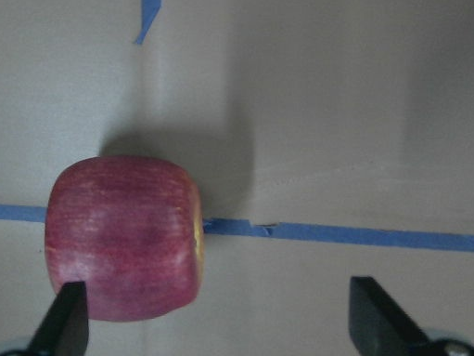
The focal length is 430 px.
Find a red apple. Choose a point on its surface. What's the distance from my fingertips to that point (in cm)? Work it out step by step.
Where the fingertips would meet: at (215, 288), depth ≈ 16.0 cm
Red apple: at (124, 220), depth ≈ 17.4 cm
Ahead = object depth - fingertip depth = 17.4 - 16.0 = 1.4 cm
Right of the fingertips ≈ -3.6 cm
Down from the fingertips ≈ -2.2 cm
Straight-line distance = √(ahead² + right² + down²) = √(1.4² + (-3.6)² + (-2.2)²) = 4.4 cm
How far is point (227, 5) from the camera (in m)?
0.21
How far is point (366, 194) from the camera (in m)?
0.22
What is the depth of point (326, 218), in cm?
23.1
